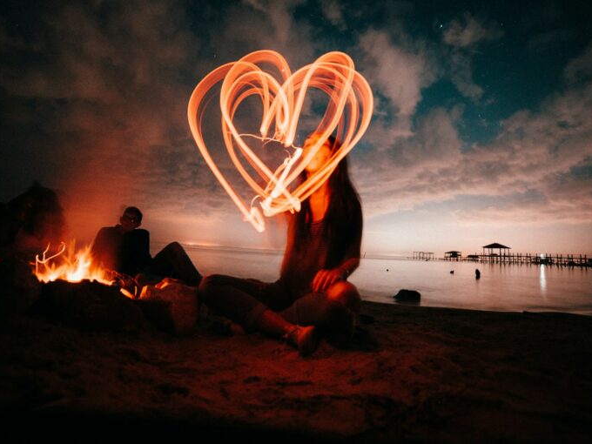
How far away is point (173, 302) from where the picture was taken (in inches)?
125

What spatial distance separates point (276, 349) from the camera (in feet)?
9.37

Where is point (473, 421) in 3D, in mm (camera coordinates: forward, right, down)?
(1612, 972, 1095)

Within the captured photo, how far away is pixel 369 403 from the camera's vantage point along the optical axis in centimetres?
183

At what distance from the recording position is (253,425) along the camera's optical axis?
59.1 inches

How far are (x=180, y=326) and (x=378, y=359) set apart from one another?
6.74 feet

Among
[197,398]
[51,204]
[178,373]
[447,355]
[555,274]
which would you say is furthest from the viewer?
[555,274]

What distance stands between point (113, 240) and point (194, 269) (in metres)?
1.49

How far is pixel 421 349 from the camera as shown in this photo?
2953 mm

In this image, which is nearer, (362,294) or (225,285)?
(225,285)

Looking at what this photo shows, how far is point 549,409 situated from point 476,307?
10.4 m

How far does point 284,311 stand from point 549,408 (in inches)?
85.2

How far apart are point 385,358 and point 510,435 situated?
1.20 meters

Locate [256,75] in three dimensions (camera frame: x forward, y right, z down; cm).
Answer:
(449, -60, -224)

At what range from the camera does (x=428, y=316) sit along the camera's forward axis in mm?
5173

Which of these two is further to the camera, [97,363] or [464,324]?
[464,324]

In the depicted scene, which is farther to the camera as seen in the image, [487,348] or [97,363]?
[487,348]

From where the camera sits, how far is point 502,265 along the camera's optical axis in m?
59.9

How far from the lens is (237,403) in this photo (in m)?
1.79

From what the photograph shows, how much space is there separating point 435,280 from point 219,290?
2365 cm

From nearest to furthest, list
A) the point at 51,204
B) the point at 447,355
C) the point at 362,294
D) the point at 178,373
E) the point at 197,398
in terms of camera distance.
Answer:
1. the point at 197,398
2. the point at 178,373
3. the point at 447,355
4. the point at 51,204
5. the point at 362,294

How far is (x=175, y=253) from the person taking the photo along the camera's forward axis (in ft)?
17.3

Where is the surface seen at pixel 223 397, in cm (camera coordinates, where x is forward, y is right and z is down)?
(186, -46, 111)
